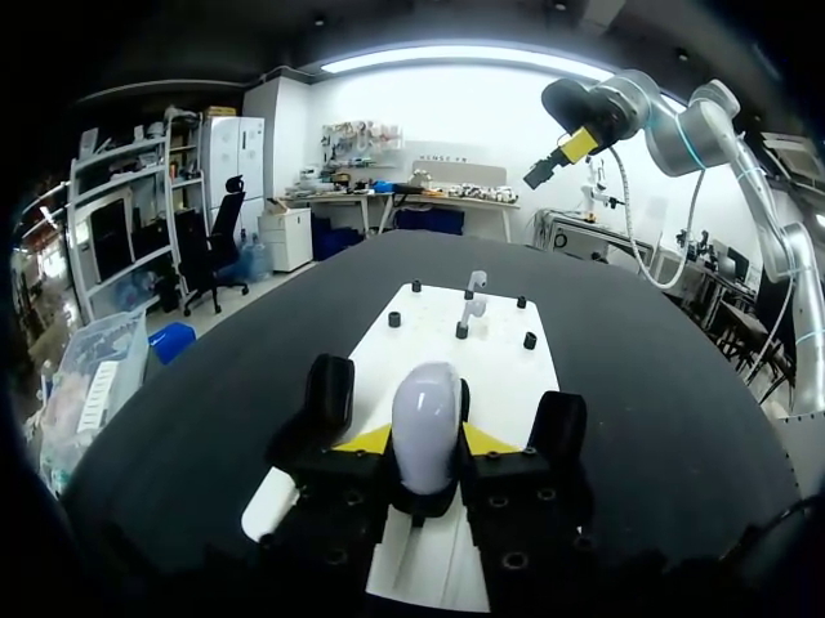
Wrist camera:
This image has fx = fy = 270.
How wide is the pale grey rounded earbud case at pixel (x=428, y=406) where the fingers would close on it? Give it in mm. Reply in plain English.
Width-wise, the pale grey rounded earbud case at pixel (x=428, y=406) comes in at 24 mm.
